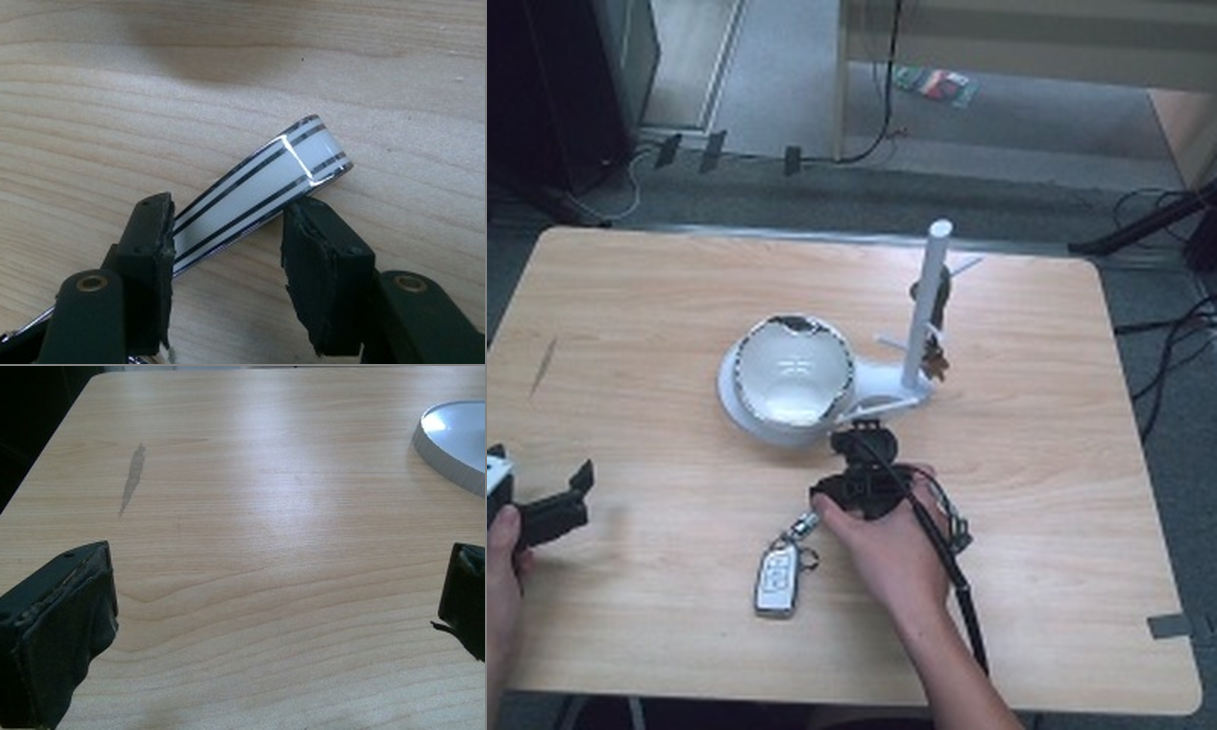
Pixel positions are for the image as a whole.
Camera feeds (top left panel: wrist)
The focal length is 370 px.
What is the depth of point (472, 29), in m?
0.104
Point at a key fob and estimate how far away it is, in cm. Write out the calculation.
Pixel: (257, 180)
Opposite edges: (232, 170), (263, 220)
Apparent size = sqrt((263 - 232)**2 + (220 - 170)**2) = 59 px
True size ~ 1.9 cm
Distance = focal length * true size / apparent size = 370 * 1.9 / 59 = 11.9 cm
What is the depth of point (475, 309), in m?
0.102
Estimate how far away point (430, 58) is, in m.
0.106
